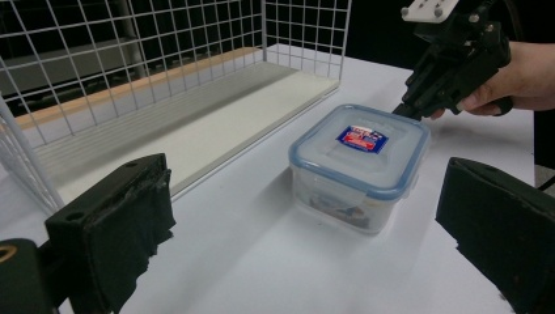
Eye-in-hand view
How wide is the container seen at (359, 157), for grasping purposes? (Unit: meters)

~0.093 m

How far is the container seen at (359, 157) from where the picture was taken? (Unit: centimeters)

~21.9 cm

